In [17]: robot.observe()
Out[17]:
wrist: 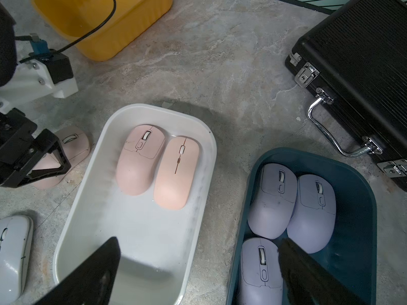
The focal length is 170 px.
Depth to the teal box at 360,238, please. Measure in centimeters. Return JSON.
{"value_cm": 24.0}
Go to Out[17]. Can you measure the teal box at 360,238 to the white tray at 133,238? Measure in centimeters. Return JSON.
{"value_cm": 32.1}
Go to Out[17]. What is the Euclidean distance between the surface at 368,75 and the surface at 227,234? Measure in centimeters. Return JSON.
{"value_cm": 32.7}
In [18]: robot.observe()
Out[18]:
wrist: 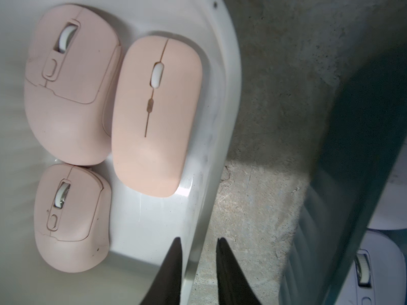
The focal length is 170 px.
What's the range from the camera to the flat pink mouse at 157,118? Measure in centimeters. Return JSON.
{"value_cm": 11.2}
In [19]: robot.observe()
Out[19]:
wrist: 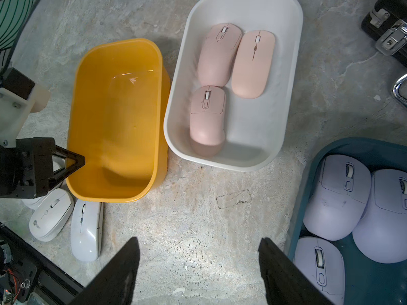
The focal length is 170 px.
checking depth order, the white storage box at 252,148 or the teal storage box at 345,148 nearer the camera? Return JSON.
{"value": "teal storage box"}
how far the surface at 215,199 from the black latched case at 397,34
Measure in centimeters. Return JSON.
{"value_cm": 32.3}
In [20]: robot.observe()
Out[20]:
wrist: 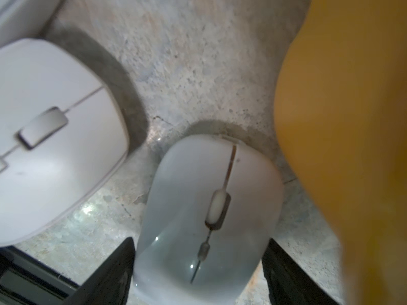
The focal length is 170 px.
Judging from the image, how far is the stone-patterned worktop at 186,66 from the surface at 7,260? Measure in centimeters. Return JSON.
{"value_cm": 16.1}
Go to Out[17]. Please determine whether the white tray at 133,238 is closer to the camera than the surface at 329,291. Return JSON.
{"value": false}
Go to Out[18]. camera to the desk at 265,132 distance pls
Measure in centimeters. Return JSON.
{"value_cm": 13.5}
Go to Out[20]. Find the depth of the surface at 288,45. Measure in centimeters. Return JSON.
{"value_cm": 7.0}
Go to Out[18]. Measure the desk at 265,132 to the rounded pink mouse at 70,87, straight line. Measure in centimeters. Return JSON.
{"value_cm": 14.0}
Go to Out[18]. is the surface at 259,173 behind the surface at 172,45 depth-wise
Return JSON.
{"value": true}
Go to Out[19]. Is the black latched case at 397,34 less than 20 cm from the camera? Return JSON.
{"value": false}
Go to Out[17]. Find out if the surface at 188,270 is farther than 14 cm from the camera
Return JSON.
{"value": true}
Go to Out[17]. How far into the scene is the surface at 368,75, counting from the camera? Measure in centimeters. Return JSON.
{"value_cm": 28.7}
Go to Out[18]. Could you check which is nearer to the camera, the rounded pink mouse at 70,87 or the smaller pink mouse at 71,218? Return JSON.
{"value": "rounded pink mouse"}
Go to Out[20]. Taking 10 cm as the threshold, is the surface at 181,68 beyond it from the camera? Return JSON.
{"value": false}
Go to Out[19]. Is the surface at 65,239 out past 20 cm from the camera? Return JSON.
{"value": true}
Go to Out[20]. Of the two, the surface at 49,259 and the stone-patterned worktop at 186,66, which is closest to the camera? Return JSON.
{"value": "stone-patterned worktop at 186,66"}
